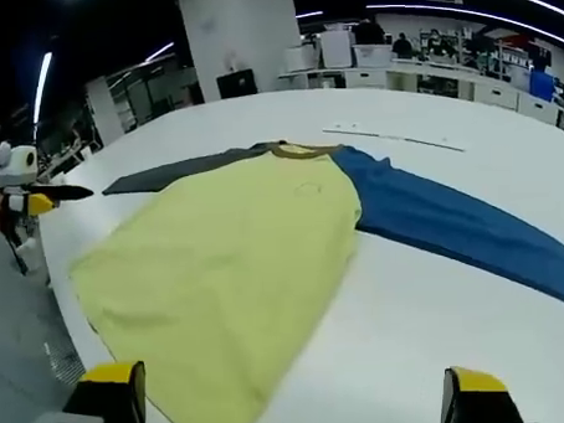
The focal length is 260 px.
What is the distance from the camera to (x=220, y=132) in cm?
71.4

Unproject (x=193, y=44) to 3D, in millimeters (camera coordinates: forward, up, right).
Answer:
(2677, 2137, -1103)

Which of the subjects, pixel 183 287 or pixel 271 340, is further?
pixel 183 287

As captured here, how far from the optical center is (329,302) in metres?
0.186

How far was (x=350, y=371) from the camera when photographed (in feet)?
0.455

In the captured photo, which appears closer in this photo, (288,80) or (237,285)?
(237,285)

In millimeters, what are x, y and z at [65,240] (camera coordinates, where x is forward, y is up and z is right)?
(422, -43, -467)

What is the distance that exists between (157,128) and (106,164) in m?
0.354

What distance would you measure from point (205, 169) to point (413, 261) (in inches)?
15.99

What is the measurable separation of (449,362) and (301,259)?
0.473 ft

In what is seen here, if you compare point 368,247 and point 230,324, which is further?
point 368,247

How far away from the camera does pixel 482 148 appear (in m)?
0.381

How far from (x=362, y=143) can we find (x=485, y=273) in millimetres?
337

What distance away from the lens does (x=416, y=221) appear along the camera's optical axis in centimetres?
24.9

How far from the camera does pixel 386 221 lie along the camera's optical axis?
26.0cm

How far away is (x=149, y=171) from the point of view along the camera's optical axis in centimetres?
58.2

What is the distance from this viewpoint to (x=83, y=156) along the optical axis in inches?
47.78

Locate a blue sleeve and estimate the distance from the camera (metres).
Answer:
(475,236), 0.204 metres
